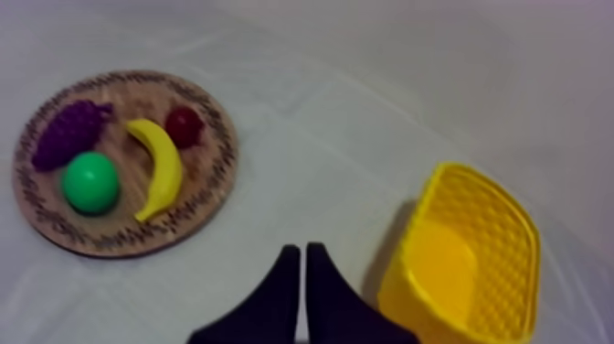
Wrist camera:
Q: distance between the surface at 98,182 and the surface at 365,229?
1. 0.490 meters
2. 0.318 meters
2

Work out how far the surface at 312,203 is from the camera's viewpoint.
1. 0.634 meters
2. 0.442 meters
2

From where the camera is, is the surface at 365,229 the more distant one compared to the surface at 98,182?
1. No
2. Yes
2

